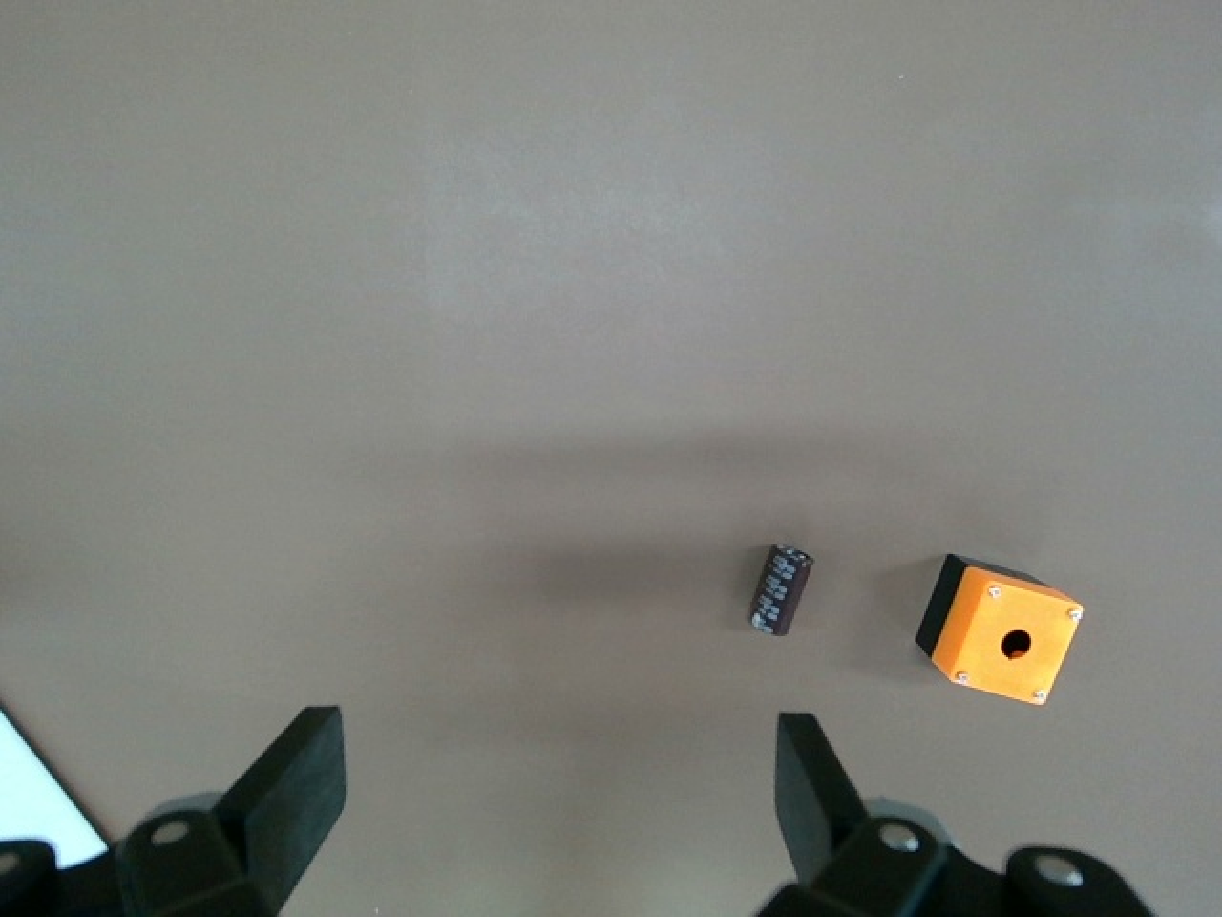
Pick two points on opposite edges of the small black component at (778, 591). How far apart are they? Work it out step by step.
Real size ≈ 6.5 cm
Endpoints: (764, 632), (794, 549)
Size in pixels = sqrt((794 - 764)^2 + (632 - 549)^2) = 88 px
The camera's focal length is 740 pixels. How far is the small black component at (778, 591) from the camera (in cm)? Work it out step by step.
Distance = focal length * real size / size in pixels = 740 * 6.5 / 88 = 54.7 cm
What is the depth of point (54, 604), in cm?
56.8
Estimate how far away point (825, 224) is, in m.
0.510
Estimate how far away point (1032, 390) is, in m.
0.533
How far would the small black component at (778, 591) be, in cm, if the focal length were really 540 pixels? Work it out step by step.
Distance = focal length * real size / size in pixels = 540 * 6.5 / 88 = 39.9 cm
